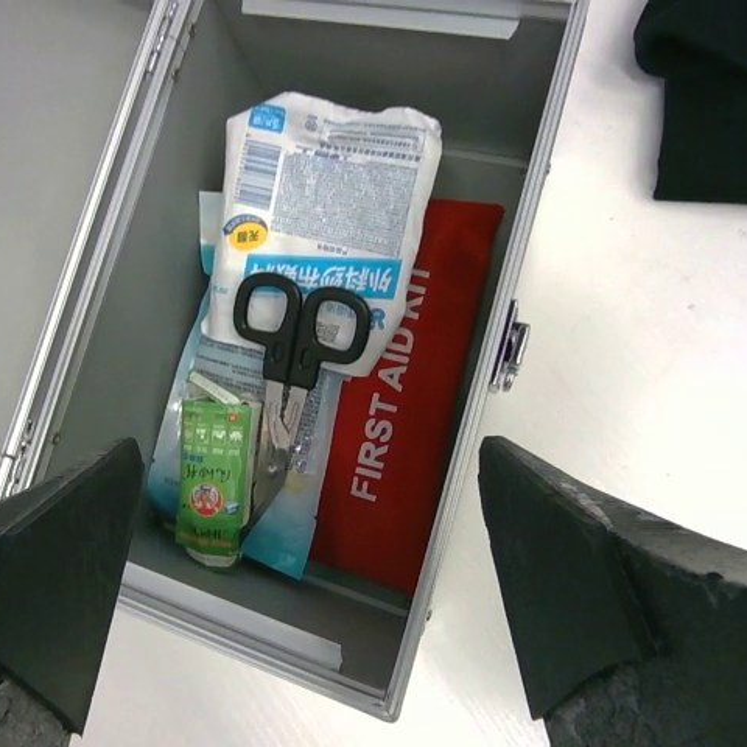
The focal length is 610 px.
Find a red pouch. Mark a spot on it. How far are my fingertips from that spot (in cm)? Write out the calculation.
Where the fingertips would meet: at (306, 451), depth ≈ 14.9 cm
Red pouch: at (385, 475), depth ≈ 28.2 cm
Forward = object depth − fingertip depth = 28.2 − 14.9 = 13.3 cm
Right of the fingertips ≈ 3.5 cm
Down from the fingertips ≈ 2.9 cm
Total distance = √(forward² + right² + down²) = √(13.3² + 3.5² + 2.9²) = 14.1 cm
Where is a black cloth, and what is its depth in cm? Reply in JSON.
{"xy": [727, 55], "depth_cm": 27.6}
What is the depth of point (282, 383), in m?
0.276
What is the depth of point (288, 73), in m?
0.288
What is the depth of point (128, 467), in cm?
13.8
